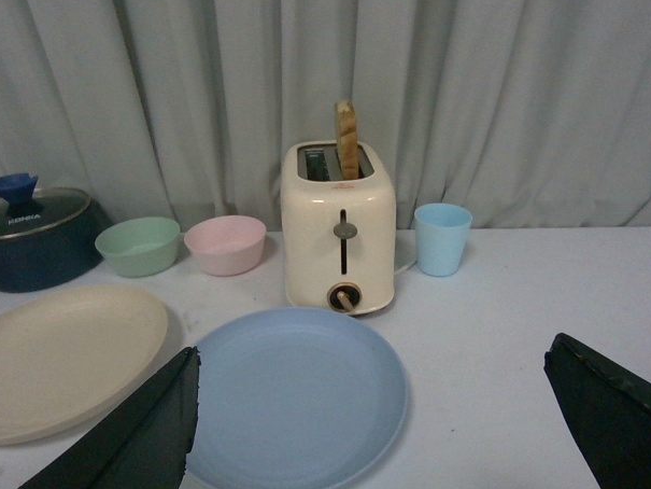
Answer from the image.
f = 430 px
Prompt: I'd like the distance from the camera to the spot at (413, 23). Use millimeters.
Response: About 527 mm.

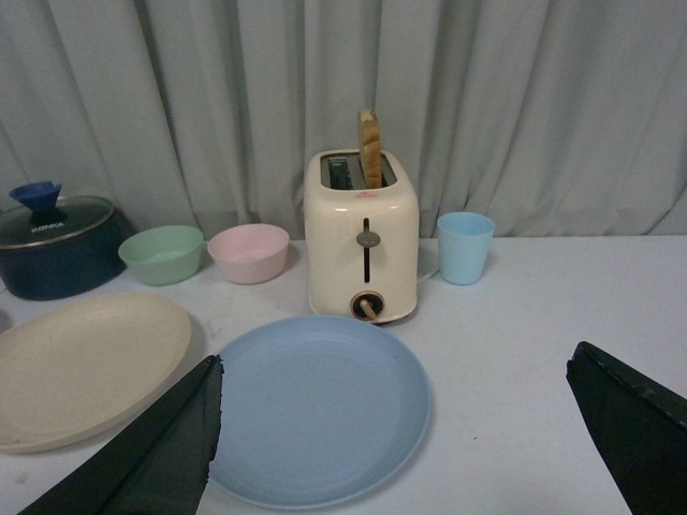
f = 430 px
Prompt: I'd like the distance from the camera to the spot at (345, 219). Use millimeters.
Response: About 442 mm.

